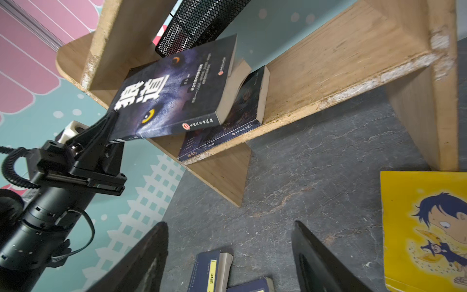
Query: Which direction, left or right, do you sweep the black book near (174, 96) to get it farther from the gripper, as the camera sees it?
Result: left
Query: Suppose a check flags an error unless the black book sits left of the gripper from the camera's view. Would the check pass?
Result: yes
